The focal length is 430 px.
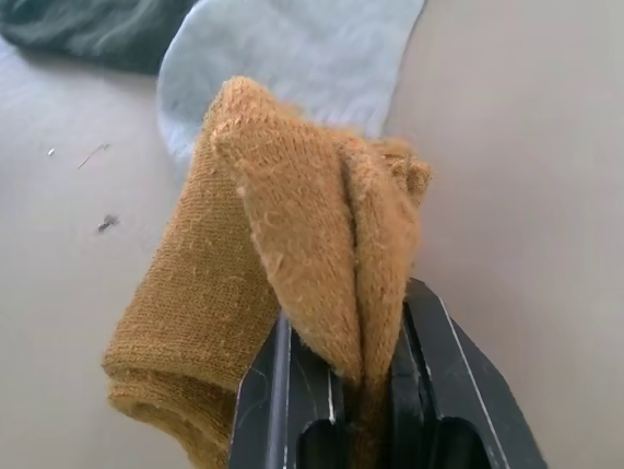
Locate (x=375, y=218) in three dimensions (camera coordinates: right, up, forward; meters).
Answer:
(0.010, 0.002, 0.066)

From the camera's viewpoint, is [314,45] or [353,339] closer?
[353,339]

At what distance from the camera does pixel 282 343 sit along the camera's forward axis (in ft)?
0.211

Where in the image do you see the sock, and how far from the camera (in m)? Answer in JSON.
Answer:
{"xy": [291, 253], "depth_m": 0.061}

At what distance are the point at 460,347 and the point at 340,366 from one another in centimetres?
1.9

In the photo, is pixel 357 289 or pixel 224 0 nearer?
pixel 357 289

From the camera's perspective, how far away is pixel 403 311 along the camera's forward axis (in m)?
0.072

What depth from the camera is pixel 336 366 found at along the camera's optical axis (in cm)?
6.0

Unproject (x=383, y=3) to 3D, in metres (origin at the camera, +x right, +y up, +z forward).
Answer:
(0.027, 0.089, 0.168)

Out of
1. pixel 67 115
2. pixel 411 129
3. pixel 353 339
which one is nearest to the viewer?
pixel 353 339

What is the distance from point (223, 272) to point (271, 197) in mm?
38

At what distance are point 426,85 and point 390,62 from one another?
0.053 ft

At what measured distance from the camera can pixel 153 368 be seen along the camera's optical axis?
9.0 cm

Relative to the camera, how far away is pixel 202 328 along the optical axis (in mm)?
91

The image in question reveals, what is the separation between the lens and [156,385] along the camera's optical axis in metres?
0.090

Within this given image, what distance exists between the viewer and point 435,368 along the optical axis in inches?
2.36

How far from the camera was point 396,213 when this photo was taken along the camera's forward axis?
72 mm
